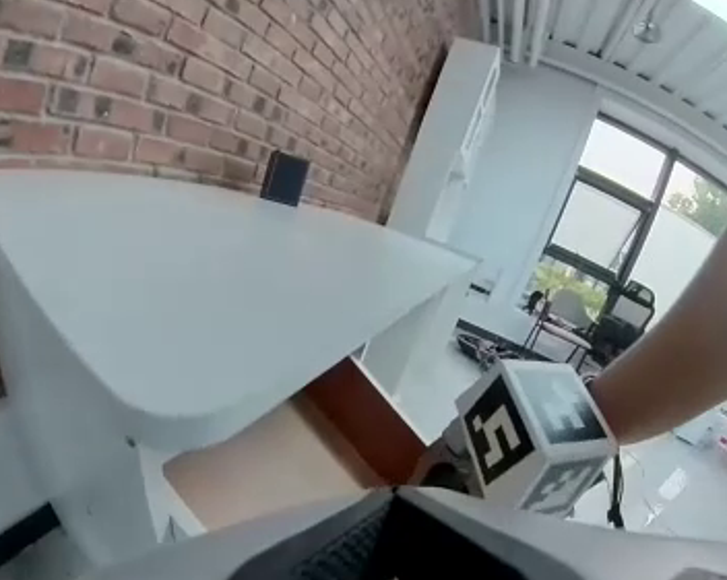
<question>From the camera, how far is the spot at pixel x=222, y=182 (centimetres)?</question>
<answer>76.4</answer>
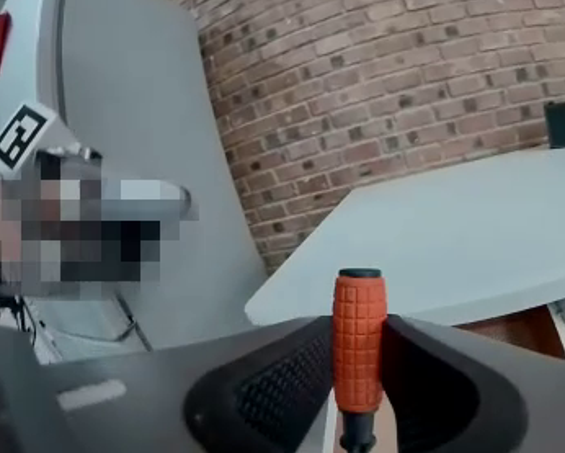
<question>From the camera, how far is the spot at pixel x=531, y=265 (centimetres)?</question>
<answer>13.6</answer>
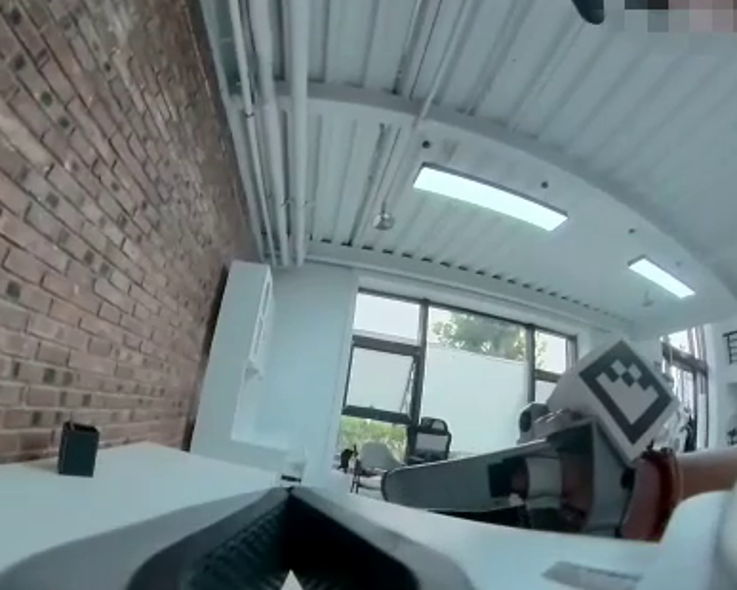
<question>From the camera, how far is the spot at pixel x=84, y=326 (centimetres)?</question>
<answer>56.6</answer>
